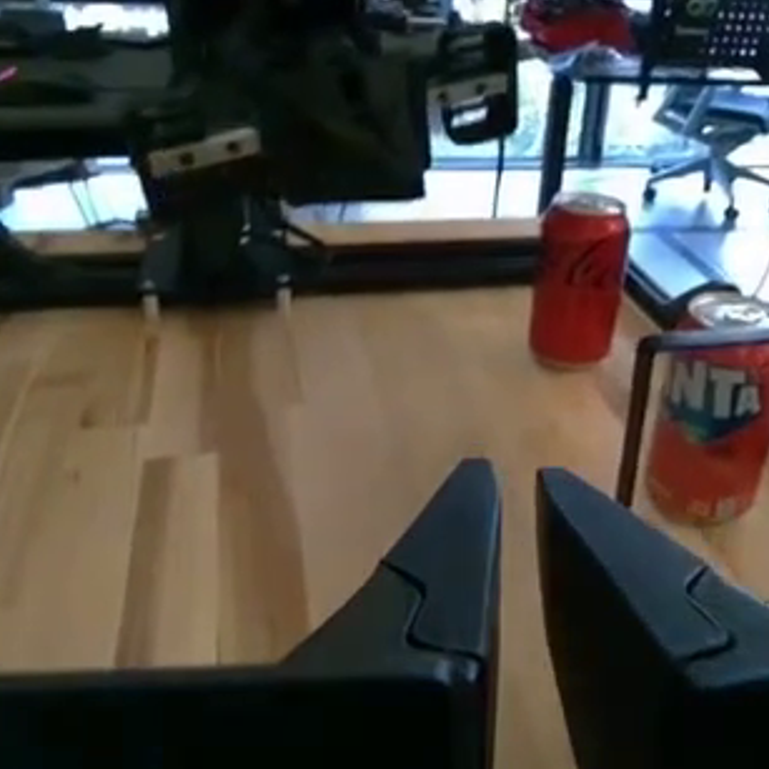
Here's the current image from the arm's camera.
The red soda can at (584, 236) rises 0.125 meters from the work surface.
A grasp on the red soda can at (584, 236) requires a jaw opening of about 0.062 meters.
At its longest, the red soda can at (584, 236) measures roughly 0.130 meters.
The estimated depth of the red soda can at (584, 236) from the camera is 0.572 meters.
